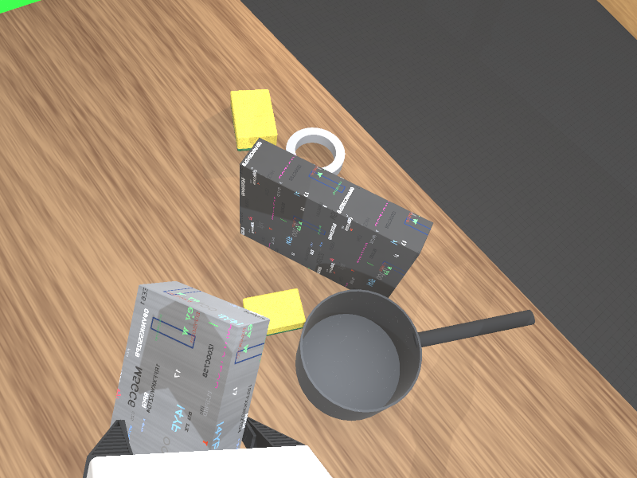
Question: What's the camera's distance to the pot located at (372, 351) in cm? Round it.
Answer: 78

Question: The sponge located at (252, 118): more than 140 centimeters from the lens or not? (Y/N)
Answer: N

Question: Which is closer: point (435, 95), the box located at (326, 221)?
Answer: box located at (326, 221)

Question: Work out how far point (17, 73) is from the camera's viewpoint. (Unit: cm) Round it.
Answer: 94

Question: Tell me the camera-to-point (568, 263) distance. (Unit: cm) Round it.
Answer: 195

